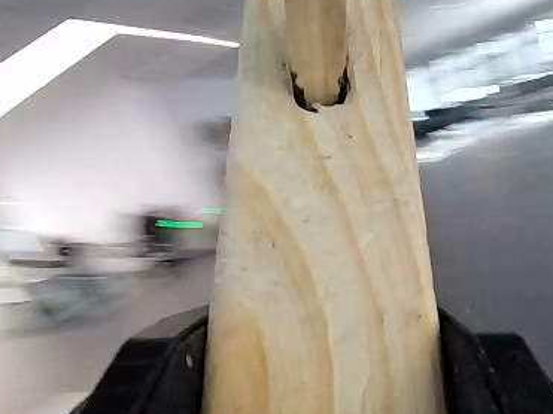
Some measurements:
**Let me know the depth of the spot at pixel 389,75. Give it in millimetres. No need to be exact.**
104

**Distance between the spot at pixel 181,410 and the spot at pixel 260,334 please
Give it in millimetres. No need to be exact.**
18

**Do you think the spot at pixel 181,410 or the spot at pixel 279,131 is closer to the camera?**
spot at pixel 181,410

